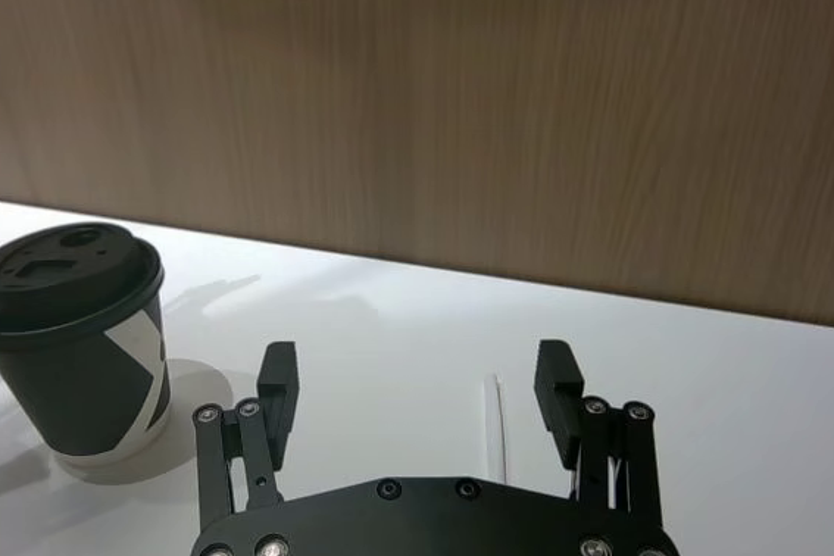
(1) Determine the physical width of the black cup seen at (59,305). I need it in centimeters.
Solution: 8cm
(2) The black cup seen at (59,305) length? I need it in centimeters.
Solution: 12cm
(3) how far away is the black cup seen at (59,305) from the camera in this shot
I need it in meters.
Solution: 0.25m
